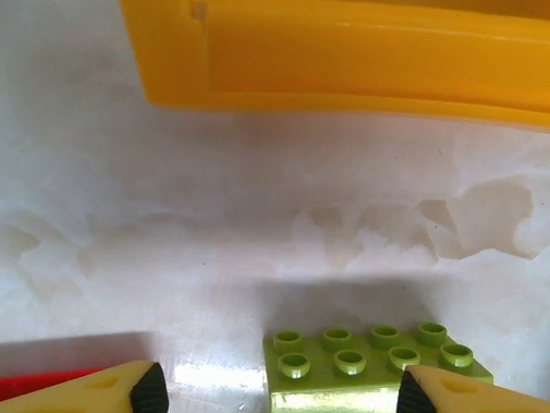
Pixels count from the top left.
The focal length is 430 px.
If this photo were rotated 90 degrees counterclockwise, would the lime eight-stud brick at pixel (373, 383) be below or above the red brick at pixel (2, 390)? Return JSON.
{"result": "above"}
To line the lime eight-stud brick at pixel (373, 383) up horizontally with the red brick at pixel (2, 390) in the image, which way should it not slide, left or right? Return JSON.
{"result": "right"}
